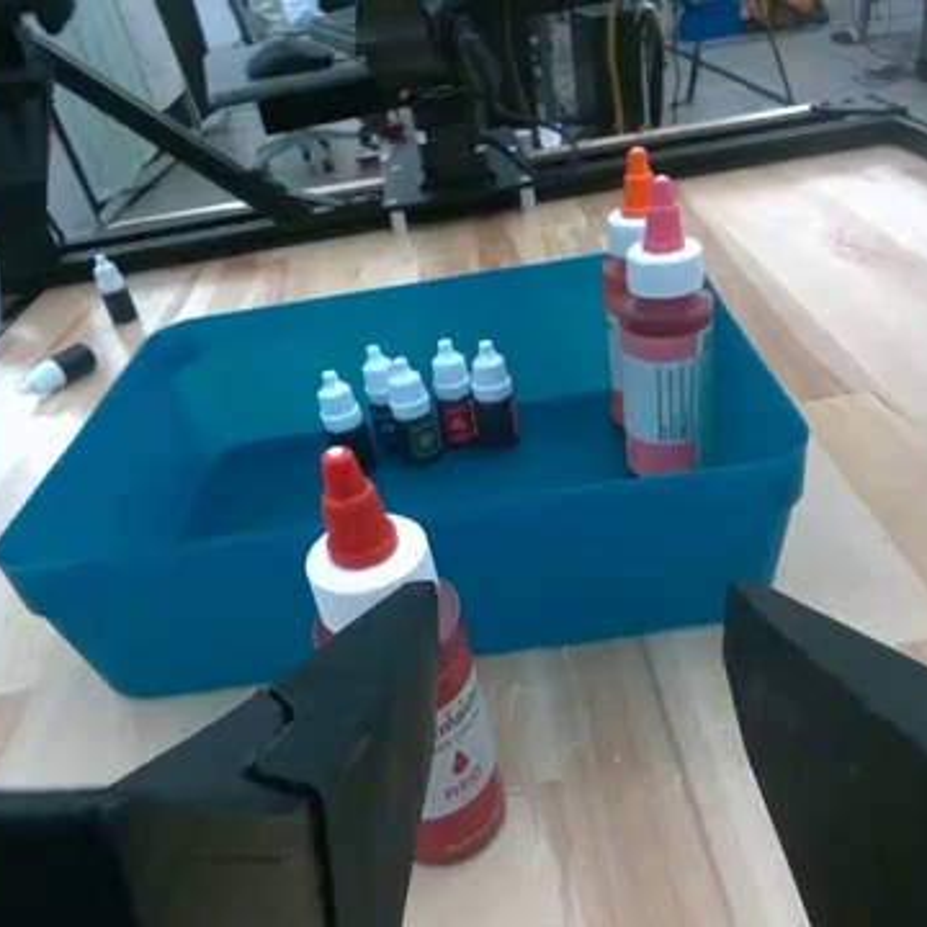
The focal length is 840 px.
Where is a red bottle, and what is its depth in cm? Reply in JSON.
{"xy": [668, 307], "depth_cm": 30.0}
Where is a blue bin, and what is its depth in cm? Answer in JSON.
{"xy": [142, 490], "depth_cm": 34.8}
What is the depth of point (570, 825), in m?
0.229
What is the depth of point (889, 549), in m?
0.299
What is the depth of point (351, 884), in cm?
6.8
